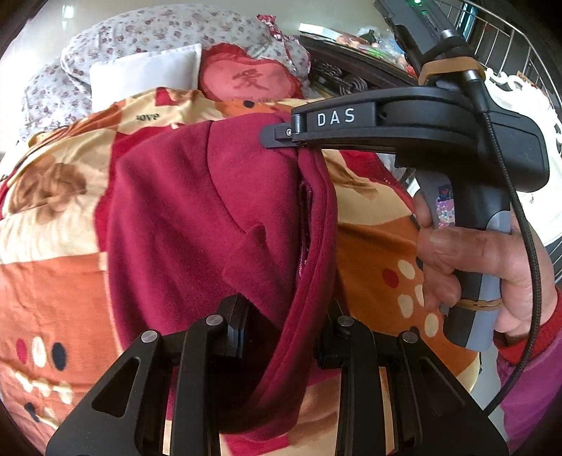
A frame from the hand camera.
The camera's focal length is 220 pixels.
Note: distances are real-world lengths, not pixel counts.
Going straight from point (161, 164) to point (404, 262) covers 355 millimeters.
The distance from point (391, 221) to point (205, 131) is 340 millimeters.
Taking depth into account, point (237, 353) and point (108, 178) are 352 millimeters apart.
From the viewpoint of this photo, point (391, 221) is 359 millimeters away.
The camera depth at point (305, 74) is 858 millimeters.
Between point (205, 131) and point (108, 178), the lens is nearest to point (205, 131).
